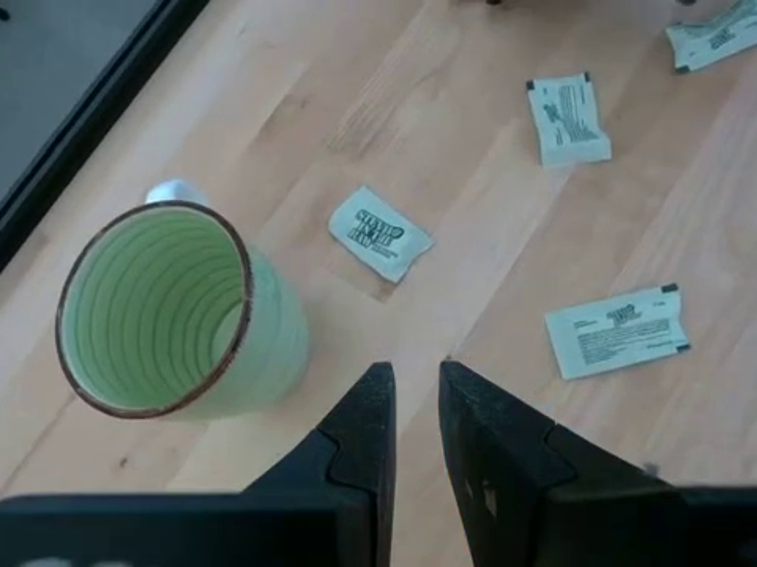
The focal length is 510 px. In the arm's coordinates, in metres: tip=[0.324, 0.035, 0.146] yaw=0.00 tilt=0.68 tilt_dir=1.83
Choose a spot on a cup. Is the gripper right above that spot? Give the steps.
Cup: at (171, 315)
Where the gripper would land: (449, 419)
Offset right in the picture ≈ -0.136 m
Offset up in the picture ≈ 0.052 m
Picture right, in the arm's axes = (cos(yaw), sin(yaw)) = (cos(0.00), sin(0.00)) = (1.000, 0.000)
Picture up, in the arm's axes = (-sin(yaw), cos(yaw)) = (0.000, 1.000)
Move = offset right × picture right + offset up × picture up = -0.136 × (1.000, 0.000) + 0.052 × (0.000, 1.000) = (-0.136, 0.052) m
New position = tip + move = (0.324, 0.035) + (-0.136, 0.052) = (0.188, 0.087) m
Distance to move = √((-0.136)² + 0.052²) = 0.146 m
Lined up (within 0.02 m)? 0.146 ≥ 0.02, so no
